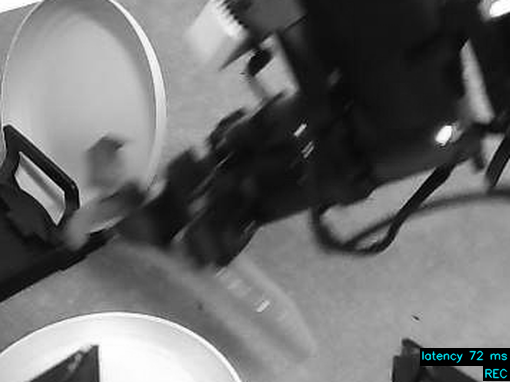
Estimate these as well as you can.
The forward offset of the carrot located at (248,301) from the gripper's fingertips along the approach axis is thirty-one centimetres.
